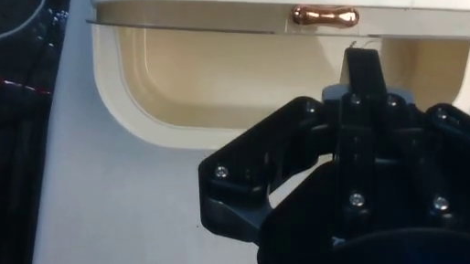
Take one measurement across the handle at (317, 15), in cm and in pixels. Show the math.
Actual span ≈ 4.4 cm
Opposite edges: (291, 15), (358, 17)
Apparent span = sqrt((358 - 291)^2 + (17 - 15)^2) = 67 px
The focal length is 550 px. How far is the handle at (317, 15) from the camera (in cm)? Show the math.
Distance = focal length * actual span / apparent span = 550 * 4.4 / 67 = 36.1 cm
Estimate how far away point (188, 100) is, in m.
0.629
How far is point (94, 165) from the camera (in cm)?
64.6
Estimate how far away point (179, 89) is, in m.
0.627
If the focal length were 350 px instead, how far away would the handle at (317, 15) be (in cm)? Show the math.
Distance = focal length * actual span / apparent span = 350 * 4.4 / 67 = 23.0 cm
